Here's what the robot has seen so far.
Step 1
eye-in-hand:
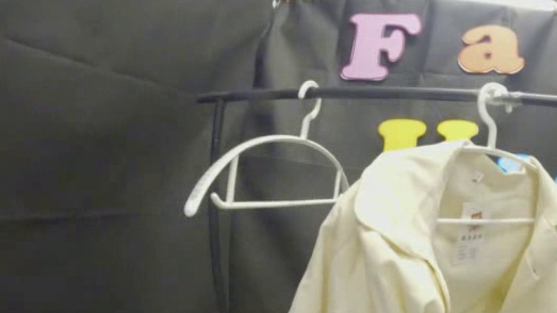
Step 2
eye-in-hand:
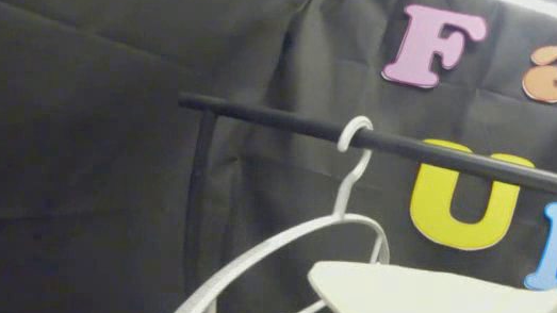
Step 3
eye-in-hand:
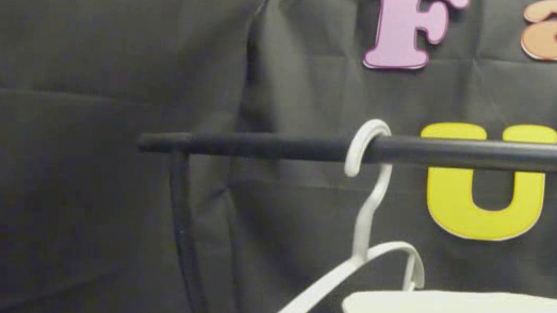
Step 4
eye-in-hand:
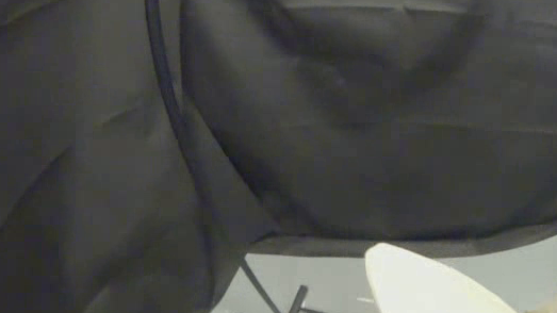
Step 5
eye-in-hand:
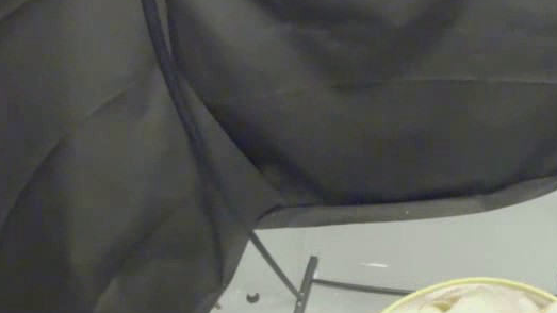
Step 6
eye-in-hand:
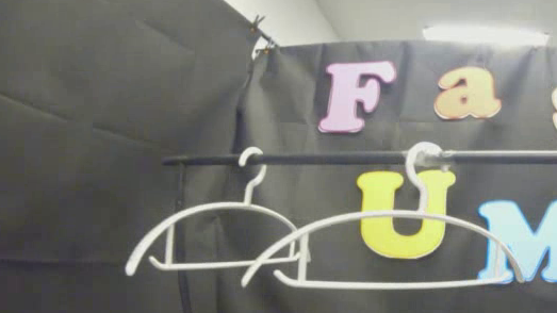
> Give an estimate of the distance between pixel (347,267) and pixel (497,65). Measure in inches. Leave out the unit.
40.3
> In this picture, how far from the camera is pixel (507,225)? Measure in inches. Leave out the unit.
33.1
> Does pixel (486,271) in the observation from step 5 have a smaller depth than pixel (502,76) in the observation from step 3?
no
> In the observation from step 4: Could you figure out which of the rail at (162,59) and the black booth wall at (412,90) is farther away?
black booth wall
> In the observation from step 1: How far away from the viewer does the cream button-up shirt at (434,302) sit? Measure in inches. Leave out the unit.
9.3
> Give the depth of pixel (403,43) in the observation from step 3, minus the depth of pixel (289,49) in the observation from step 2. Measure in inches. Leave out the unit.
-10.6
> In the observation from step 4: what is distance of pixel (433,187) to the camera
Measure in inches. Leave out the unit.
41.0
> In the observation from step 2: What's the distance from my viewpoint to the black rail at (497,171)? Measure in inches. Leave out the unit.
9.3
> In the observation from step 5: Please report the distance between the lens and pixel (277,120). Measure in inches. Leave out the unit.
42.4
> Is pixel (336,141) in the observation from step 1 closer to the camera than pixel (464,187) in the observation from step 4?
no
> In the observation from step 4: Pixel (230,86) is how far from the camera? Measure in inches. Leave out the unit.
39.8
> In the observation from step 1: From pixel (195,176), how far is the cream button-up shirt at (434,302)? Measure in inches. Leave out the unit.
39.4
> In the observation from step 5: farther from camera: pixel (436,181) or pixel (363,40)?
pixel (436,181)
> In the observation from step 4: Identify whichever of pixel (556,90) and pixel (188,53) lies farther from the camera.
pixel (188,53)
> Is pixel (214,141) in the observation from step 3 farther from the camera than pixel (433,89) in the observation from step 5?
no
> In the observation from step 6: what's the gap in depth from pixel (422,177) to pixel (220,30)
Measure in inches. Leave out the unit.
19.3
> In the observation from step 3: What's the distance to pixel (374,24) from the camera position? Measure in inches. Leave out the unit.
37.5
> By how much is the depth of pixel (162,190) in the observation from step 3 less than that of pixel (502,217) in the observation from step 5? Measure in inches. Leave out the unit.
11.4
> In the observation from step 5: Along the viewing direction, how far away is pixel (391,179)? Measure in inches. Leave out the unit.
46.0
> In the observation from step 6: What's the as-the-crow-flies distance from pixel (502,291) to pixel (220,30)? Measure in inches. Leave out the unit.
65.1
